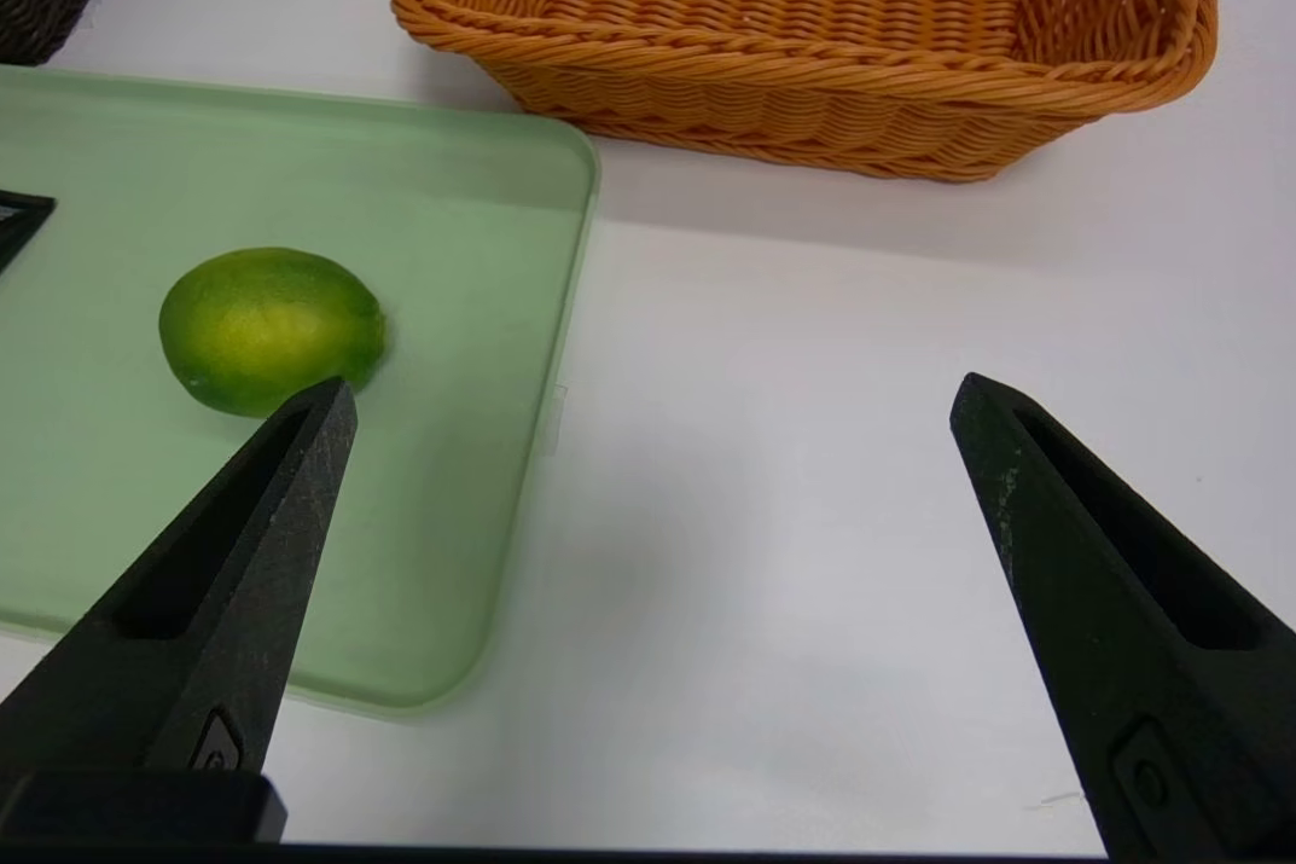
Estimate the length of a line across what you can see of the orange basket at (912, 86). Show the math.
Actual size ≈ 25.4 cm
Edges: (505, 87), (1192, 87)
Size in the image = 1192 - 505 = 687 px
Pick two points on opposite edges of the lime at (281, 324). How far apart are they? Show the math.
Actual size ≈ 7.8 cm
Edges: (167, 359), (373, 296)
Size in the image = √((373 - 167)² + (359 - 296)²) = 215 px
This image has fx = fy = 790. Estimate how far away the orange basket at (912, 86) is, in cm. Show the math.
Distance from the camera = focal length × actual size / size in the image = 790 × 25.4 / 687 = 29.2 cm
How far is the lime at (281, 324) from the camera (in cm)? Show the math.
Distance from the camera = focal length × actual size / size in the image = 790 × 7.8 / 215 = 28.7 cm
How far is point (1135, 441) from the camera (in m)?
0.301
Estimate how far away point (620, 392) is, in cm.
32.6
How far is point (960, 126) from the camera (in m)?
0.298
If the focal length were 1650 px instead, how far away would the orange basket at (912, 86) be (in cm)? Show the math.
Distance from the camera = focal length × actual size / size in the image = 1650 × 25.4 / 687 = 61.0 cm
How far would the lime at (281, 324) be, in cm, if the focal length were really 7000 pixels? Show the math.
Distance from the camera = focal length × actual size / size in the image = 7000 × 7.8 / 215 = 254.0 cm
